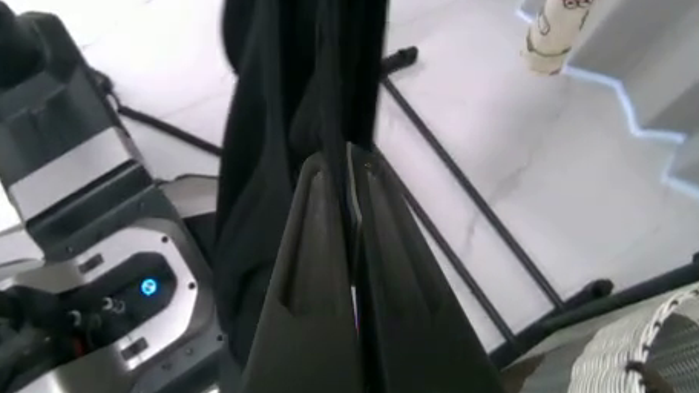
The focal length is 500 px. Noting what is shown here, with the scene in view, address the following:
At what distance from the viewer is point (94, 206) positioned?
530 millimetres

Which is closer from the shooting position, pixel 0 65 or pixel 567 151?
pixel 0 65

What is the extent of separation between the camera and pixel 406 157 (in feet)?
3.966

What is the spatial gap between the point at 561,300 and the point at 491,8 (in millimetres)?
805

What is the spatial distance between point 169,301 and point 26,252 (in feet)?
0.612

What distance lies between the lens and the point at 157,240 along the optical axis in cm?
52.2

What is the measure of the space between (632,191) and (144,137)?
1152 millimetres

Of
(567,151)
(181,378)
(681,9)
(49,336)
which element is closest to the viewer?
(49,336)

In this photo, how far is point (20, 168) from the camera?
1.716 ft

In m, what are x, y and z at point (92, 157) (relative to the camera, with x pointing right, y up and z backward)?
(-0.290, 0.044, -0.532)

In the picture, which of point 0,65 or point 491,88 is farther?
point 491,88

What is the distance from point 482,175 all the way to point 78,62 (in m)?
0.924

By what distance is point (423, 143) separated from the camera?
4.039 ft

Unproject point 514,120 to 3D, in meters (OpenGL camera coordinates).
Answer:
(0.413, 0.193, -1.287)

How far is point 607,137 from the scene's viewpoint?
4.203 feet

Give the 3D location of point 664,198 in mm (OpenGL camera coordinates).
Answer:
(735, -4, -1229)

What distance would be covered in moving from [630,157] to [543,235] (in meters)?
0.320

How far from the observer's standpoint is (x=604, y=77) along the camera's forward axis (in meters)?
1.274

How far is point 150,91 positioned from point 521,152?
91.3cm

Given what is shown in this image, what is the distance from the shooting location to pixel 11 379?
39.3 centimetres

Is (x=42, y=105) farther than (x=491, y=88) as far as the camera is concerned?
No

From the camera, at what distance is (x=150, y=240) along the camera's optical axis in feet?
1.712

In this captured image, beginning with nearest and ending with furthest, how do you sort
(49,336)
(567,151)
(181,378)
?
(49,336), (181,378), (567,151)
